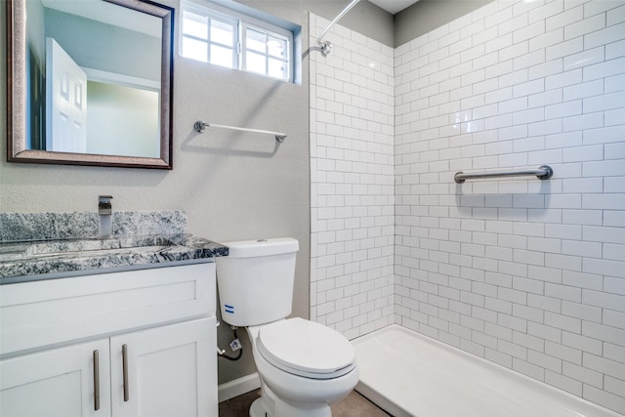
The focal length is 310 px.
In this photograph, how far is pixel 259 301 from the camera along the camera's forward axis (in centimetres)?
154

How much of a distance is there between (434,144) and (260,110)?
1213mm

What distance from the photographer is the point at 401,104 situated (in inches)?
93.0

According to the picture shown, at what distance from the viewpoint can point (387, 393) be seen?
5.36 ft

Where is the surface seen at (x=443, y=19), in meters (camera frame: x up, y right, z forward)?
(1.28, 0.89, 2.09)

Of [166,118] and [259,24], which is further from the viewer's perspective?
[259,24]

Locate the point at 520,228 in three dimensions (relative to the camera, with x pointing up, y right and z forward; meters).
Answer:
(-0.11, 1.18, 1.74)

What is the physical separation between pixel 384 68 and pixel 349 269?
152cm

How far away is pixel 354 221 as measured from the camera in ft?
7.11

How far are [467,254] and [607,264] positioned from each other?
666 millimetres

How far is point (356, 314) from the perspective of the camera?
2.20 meters

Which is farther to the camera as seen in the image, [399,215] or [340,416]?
[399,215]

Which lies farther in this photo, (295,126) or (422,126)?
(422,126)

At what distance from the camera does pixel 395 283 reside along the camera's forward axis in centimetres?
242

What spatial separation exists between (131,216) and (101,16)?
87 centimetres

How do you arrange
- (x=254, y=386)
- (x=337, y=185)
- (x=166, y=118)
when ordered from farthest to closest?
(x=337, y=185)
(x=254, y=386)
(x=166, y=118)

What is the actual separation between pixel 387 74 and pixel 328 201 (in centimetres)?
113

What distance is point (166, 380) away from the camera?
1001 millimetres

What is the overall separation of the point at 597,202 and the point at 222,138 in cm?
187

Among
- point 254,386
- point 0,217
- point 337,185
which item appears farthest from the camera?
point 337,185

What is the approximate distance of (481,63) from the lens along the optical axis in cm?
190

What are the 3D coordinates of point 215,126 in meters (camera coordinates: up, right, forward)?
(0.41, -0.49, 1.56)

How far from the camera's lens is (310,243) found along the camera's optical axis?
196 centimetres
